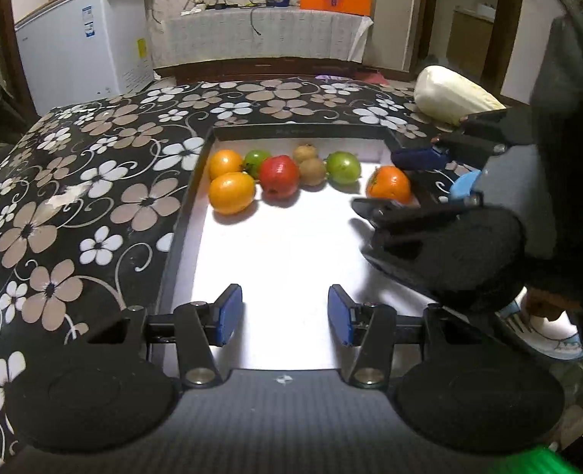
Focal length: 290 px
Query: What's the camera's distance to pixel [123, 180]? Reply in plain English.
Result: The camera is separated from pixel [123, 180] by 10.4 inches.
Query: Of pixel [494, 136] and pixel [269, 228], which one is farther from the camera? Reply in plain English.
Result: Comparing how far pixel [269, 228] and pixel [494, 136] are from the camera, the farther is pixel [269, 228].
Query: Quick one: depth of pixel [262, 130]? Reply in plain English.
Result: Pixel [262, 130] sits 10.1 inches from the camera.
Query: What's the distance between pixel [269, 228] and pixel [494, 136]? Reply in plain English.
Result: Between pixel [269, 228] and pixel [494, 136], the distance is 6.9 inches.
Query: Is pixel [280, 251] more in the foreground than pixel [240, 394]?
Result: No.
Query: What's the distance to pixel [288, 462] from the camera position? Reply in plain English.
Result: The camera sees pixel [288, 462] at a depth of 1.5 inches.
